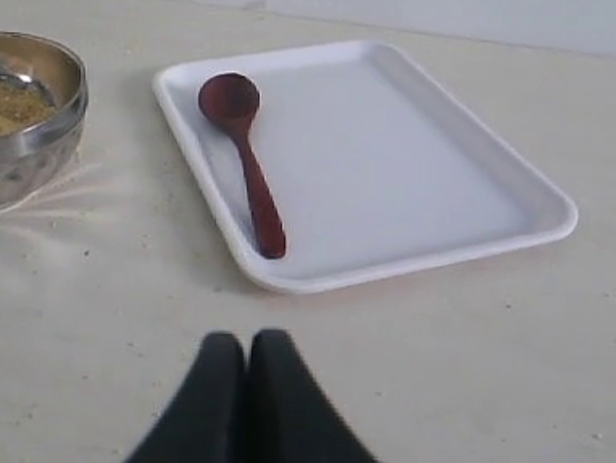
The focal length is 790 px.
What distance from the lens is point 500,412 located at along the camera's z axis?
354 millimetres

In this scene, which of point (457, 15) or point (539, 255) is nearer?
point (539, 255)

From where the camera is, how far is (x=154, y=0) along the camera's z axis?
696 mm

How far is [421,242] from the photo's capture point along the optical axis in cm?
44.1

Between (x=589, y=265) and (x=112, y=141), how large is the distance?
293 mm

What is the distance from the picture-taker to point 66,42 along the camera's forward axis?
61.9 centimetres

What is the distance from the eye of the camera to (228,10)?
68.6 cm

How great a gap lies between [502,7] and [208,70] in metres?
0.24

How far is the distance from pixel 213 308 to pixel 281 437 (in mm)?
306

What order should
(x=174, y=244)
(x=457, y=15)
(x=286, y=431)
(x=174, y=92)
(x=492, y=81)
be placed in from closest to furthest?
(x=286, y=431)
(x=174, y=244)
(x=174, y=92)
(x=492, y=81)
(x=457, y=15)

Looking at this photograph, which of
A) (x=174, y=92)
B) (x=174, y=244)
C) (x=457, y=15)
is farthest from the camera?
(x=457, y=15)

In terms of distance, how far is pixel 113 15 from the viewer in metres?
0.67

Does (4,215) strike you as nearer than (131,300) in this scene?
No

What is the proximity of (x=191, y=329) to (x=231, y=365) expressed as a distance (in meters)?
0.28

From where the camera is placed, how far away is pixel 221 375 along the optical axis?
0.330 feet

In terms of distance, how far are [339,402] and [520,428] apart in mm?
75

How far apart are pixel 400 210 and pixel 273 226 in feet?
0.26

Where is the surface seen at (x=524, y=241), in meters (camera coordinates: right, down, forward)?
(0.115, 0.005, 0.435)

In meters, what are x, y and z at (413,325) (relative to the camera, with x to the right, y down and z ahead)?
(0.050, 0.045, 0.391)

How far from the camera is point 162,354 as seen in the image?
1.199ft

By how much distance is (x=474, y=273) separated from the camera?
424mm

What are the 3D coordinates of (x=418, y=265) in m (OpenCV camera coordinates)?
(0.056, 0.017, 0.415)

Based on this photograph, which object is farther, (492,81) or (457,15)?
(457,15)
